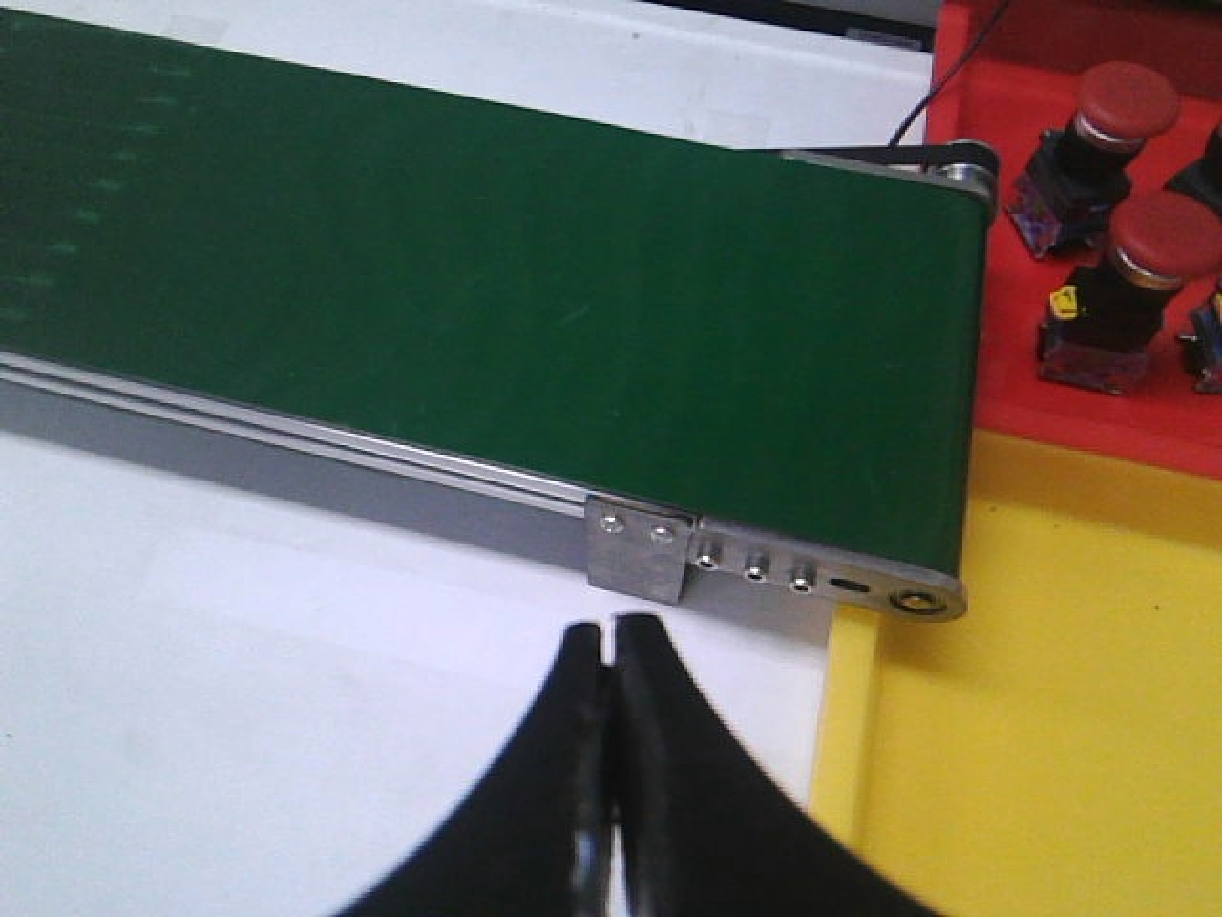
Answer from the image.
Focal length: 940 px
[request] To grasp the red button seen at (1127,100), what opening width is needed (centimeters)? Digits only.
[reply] 3.6
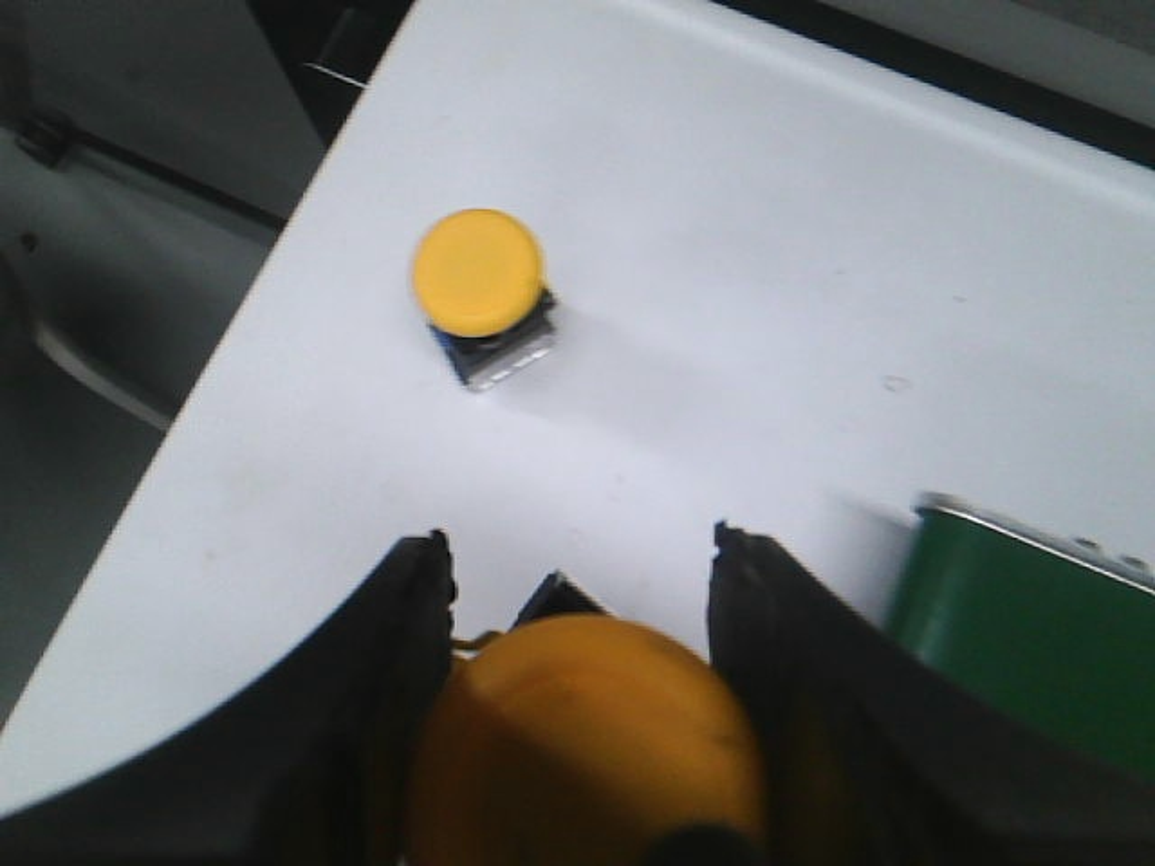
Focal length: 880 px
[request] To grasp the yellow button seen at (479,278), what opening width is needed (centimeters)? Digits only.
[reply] 3.6
